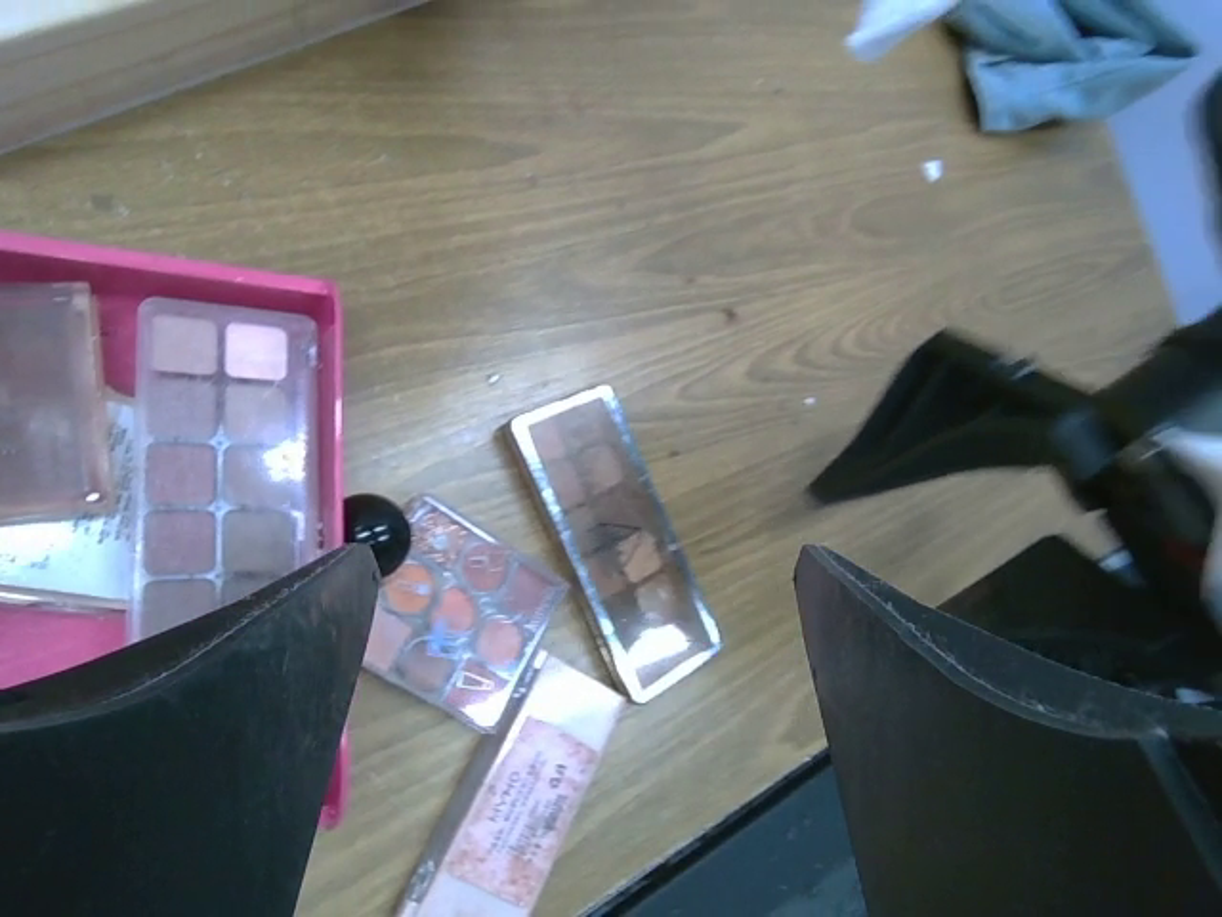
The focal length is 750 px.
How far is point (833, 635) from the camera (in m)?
0.125
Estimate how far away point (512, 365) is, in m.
0.320
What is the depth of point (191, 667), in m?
0.087
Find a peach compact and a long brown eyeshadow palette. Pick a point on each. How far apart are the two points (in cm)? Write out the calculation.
Peach compact: pixel (464, 610), depth ≈ 28.3 cm
Long brown eyeshadow palette: pixel (652, 619), depth ≈ 31.9 cm
Gap across the image ≈ 7.3 cm
Depth gap = 31.9 - 28.3 = 3.6 cm
Straight-line distance = √(gap across the image² + depth gap²) = √(7.3² + 3.6²) = 8.1 cm
